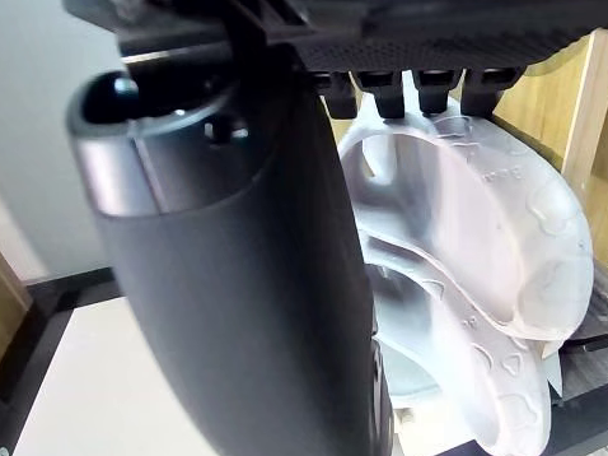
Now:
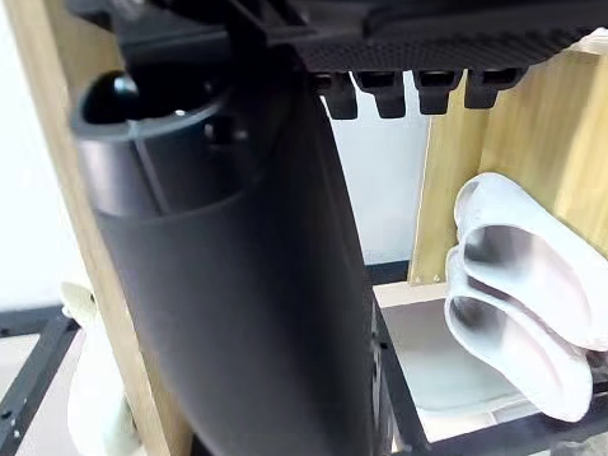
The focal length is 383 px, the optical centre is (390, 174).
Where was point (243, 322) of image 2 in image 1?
on the gripper
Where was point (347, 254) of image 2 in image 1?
on the gripper
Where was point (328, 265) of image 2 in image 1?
on the gripper
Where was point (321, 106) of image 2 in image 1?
on the gripper
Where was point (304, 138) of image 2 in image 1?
on the gripper
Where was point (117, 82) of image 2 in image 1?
on the gripper
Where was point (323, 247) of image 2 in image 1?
on the gripper
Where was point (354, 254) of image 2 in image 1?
on the gripper
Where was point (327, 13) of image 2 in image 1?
on the gripper
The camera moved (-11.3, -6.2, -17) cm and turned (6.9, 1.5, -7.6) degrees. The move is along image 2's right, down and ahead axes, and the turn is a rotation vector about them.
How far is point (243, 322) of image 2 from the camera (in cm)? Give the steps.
In image 1: it moves with the camera, so can't triangulate
Estimated depth ~ 5.6 cm
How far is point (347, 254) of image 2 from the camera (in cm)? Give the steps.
In image 1: it moves with the camera, so can't triangulate
Estimated depth ~ 7.4 cm
